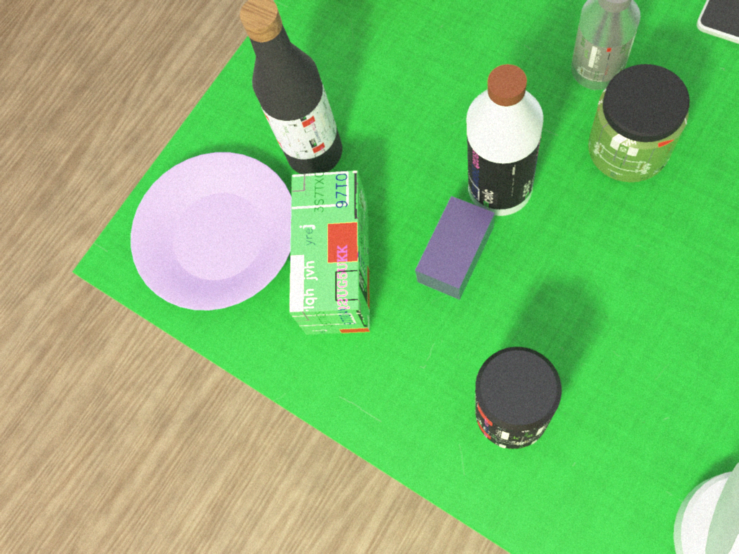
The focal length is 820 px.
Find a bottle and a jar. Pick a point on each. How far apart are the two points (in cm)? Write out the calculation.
Bottle: at (503, 142), depth ≈ 66.9 cm
Jar: at (639, 122), depth ≈ 71.3 cm
Difference in the image plane ≈ 12.8 cm
Depth difference = 71.3 − 66.9 = 4.4 cm
Distance = √(difference in the image plane² + depth difference²) = √(12.8² + 4.4²) = 13.5 cm
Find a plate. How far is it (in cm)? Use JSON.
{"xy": [212, 231], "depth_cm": 83.2}
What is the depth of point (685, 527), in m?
0.661
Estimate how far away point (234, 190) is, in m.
0.842
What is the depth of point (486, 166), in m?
0.711
